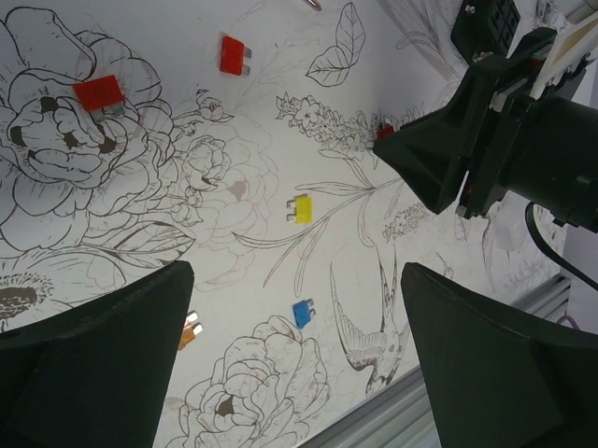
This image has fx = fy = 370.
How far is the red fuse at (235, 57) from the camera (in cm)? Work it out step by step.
Actual size ≈ 1.9 cm
Endpoints: (234, 73), (238, 40)
Apparent size = √((238 - 234)² + (73 - 40)²) = 33 px
Depth = focal length · actual size / apparent size = 370 · 1.9 / 33 = 21.3 cm
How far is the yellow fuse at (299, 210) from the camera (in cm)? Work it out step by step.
Actual size ≈ 1.9 cm
Endpoints: (299, 196), (299, 223)
Apparent size = 223 - 196 = 27 px
Depth = focal length · actual size / apparent size = 370 · 1.9 / 27 = 26.0 cm
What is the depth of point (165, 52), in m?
0.189
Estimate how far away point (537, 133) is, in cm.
19.2
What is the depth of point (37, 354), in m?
0.062
